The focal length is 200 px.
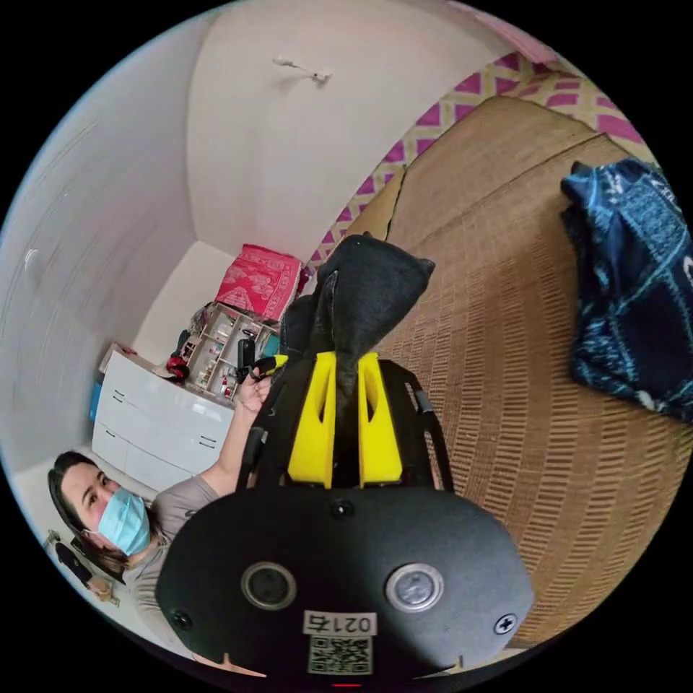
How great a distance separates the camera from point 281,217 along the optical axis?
2.317m

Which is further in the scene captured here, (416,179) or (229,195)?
(229,195)

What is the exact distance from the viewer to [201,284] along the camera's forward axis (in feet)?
10.020

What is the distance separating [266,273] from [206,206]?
1.558m

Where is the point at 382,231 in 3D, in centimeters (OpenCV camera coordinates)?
(18.5, -68.4, 102.9)

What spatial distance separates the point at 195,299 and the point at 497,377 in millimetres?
4156

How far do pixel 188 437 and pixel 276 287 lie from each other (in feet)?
8.319

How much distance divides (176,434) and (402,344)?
3.120m

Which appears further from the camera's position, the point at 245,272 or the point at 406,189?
the point at 245,272

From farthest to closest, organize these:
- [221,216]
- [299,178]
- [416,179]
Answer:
[221,216]
[299,178]
[416,179]

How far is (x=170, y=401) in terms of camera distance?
2.095 metres

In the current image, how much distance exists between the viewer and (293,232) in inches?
99.84

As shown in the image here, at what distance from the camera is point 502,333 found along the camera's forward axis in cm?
27.7

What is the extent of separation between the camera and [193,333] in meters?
2.787

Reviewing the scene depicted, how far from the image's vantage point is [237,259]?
286.1 centimetres

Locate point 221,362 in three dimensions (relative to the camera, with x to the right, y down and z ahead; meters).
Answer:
(-2.141, 0.139, 3.040)

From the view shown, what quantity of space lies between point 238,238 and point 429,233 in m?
3.436

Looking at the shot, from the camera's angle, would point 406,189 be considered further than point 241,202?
No

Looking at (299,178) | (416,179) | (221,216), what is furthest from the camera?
(221,216)

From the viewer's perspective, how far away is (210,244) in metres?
3.082

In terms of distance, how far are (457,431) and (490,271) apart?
311 millimetres

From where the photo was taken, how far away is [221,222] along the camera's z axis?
8.334ft

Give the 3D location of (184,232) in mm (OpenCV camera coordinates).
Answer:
(-2920, -2128, 2542)
